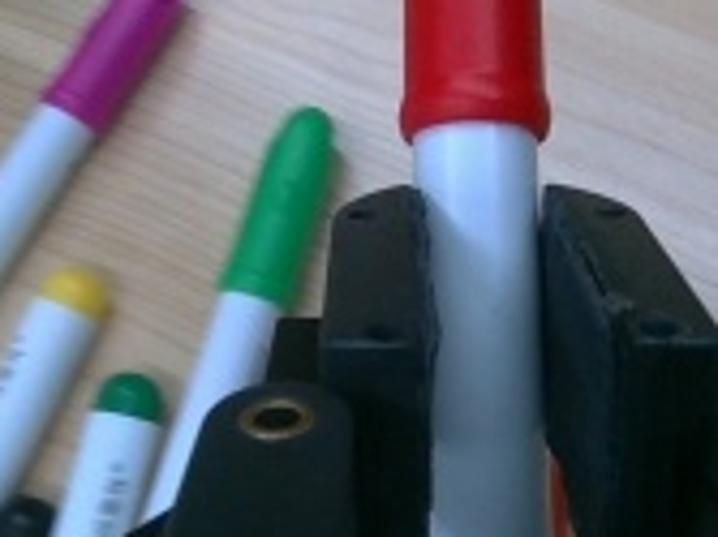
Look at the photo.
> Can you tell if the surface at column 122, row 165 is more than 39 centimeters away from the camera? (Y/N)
N
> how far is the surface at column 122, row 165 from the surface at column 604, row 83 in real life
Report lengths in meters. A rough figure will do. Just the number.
0.12
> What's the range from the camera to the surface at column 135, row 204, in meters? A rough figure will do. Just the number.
0.23
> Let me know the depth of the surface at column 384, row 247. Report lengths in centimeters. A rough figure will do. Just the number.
9
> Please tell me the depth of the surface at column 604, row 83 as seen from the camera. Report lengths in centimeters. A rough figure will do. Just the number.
22
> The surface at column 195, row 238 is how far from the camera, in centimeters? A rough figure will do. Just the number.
22
